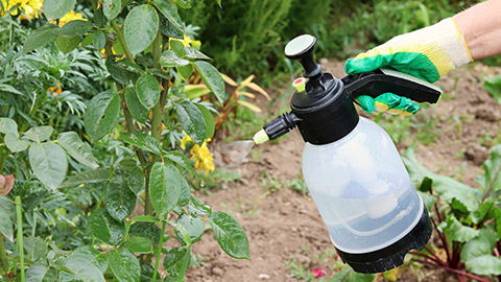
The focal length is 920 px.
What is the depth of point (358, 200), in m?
1.112
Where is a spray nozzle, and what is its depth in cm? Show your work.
Pixel: (276, 127)
Endpoints: (254, 141), (295, 116)
Size in pixels = √((295 − 254)² + (141 − 116)²) = 48 px
Actual size ≈ 5.7 cm
Depth = focal length × actual size / size in pixels = 920 × 5.7 / 48 = 109.2 cm
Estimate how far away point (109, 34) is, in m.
1.039
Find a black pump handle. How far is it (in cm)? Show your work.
Pixel: (391, 86)
Endpoints: (341, 79), (440, 91)
Size in pixels = √((440 − 341)² + (91 − 79)²) = 100 px
Actual size ≈ 12.1 cm
Depth = focal length × actual size / size in pixels = 920 × 12.1 / 100 = 111.3 cm
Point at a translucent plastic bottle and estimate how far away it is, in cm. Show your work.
Pixel: (362, 189)
Endpoints: (338, 140), (388, 244)
Size in pixels = √((388 − 338)² + (244 − 140)²) = 115 px
Actual size ≈ 14.1 cm
Depth = focal length × actual size / size in pixels = 920 × 14.1 / 115 = 112.8 cm
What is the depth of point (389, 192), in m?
1.114
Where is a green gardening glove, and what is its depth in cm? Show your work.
Pixel: (412, 61)
Endpoints: (357, 98), (461, 36)
Size in pixels = √((461 − 357)² + (98 − 36)²) = 121 px
Actual size ≈ 15.7 cm
Depth = focal length × actual size / size in pixels = 920 × 15.7 / 121 = 119.4 cm
